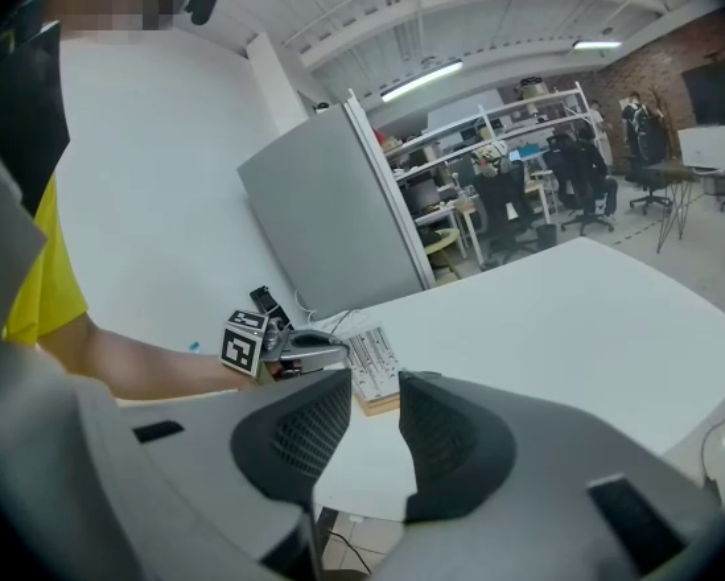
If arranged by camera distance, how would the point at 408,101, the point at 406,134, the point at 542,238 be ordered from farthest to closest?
the point at 406,134, the point at 408,101, the point at 542,238

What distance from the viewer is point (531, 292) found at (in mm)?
405

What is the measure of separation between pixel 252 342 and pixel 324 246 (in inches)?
21.29

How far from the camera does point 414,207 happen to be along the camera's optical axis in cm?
274.2

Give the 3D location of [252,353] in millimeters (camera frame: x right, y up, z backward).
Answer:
(-154, -90, -260)

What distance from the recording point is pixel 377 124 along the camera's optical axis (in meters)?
2.996

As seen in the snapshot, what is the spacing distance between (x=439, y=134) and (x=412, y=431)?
12.384 feet

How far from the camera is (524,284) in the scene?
439 millimetres

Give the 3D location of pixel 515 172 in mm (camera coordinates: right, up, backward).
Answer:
(1394, 1059, -1333)

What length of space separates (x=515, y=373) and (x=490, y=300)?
23.6 centimetres

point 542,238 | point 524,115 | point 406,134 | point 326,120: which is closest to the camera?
point 326,120

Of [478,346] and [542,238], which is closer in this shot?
[478,346]

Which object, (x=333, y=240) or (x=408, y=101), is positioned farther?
(x=408, y=101)

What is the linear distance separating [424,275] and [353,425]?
0.554 metres

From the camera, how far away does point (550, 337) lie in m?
0.287

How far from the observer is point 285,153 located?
62.1cm

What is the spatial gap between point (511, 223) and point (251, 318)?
225.8 cm

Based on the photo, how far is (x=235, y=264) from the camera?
2.345 feet

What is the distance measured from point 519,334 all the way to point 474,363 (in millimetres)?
114

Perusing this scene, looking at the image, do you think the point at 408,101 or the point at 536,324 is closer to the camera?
the point at 536,324

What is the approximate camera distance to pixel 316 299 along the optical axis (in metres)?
0.836

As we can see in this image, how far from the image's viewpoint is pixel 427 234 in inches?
57.61

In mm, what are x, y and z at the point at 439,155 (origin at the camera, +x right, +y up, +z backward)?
(1290, 2292, -2790)
